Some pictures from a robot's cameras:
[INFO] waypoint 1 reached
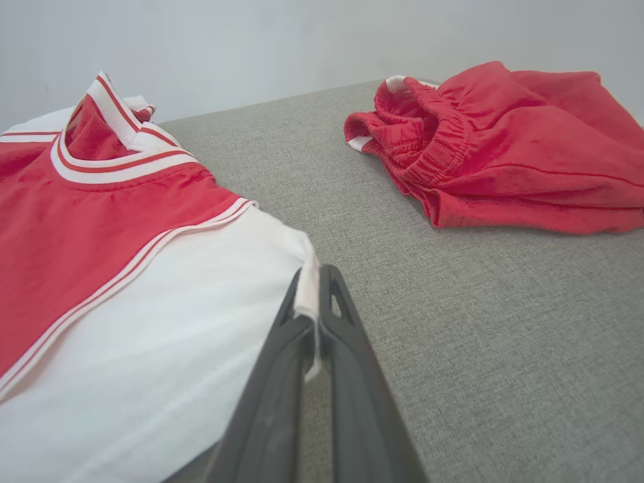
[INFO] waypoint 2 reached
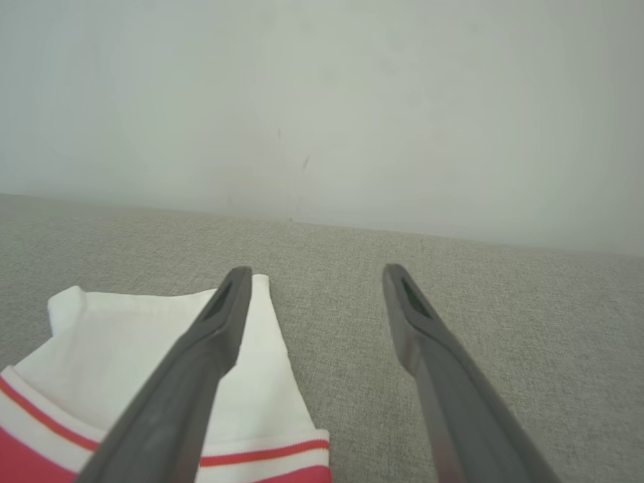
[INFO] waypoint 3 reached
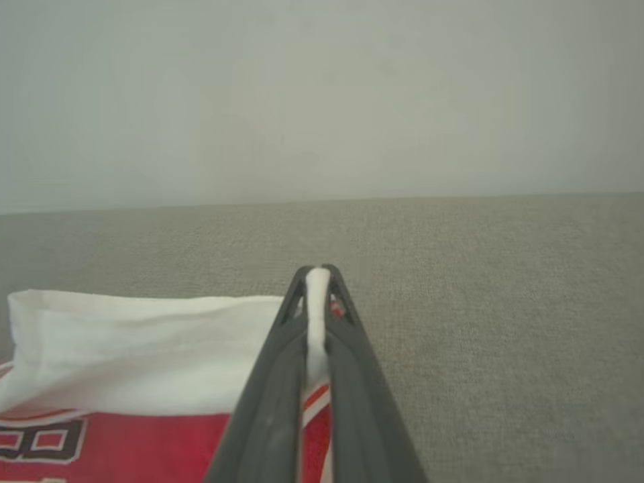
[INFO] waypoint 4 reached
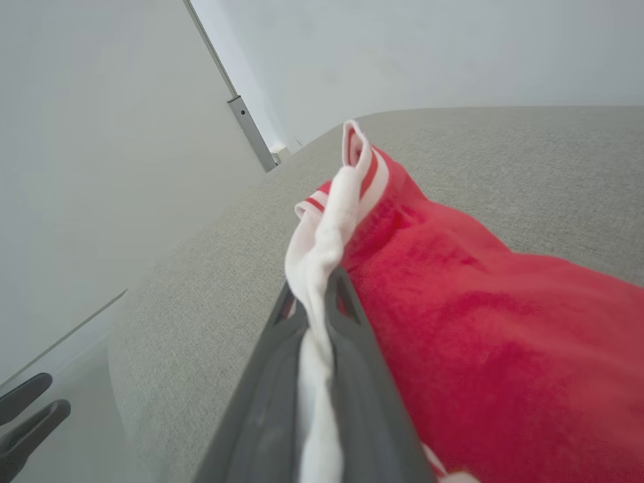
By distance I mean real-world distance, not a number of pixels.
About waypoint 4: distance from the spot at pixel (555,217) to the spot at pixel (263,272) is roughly 219 mm
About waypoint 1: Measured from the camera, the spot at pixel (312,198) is 211 mm away.
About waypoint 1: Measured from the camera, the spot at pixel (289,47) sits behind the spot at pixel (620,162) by 367 mm.
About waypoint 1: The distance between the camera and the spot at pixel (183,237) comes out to 175 mm.
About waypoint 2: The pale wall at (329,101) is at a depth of 397 mm.
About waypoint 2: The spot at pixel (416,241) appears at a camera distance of 266 mm.
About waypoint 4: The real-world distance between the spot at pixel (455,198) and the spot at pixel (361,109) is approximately 567 mm.
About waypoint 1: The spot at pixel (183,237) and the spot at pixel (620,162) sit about 231 mm from each other.
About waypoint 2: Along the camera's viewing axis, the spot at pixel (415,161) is 405 mm out.
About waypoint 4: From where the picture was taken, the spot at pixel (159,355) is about 281 mm away.
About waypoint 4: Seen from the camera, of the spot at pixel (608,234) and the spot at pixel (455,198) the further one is the spot at pixel (455,198).
